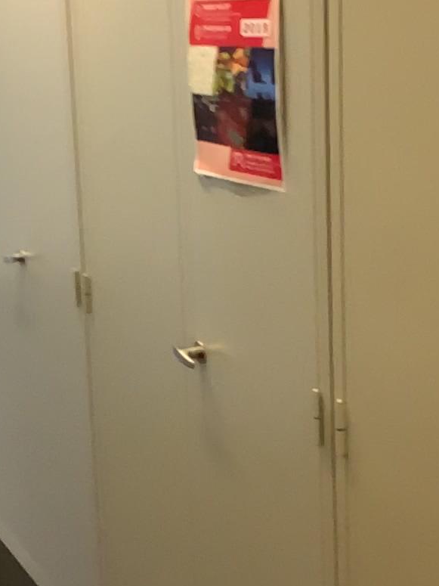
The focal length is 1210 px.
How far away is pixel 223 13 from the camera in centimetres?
204

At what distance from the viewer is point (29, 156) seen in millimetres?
2981

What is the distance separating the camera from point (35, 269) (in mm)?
3070

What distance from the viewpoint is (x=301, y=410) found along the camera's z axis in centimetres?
200

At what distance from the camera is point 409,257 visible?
1677 mm

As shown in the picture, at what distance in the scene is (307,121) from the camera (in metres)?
1.86

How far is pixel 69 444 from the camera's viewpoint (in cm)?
303

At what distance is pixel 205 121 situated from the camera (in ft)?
7.04

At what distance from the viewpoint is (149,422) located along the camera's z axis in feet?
8.43
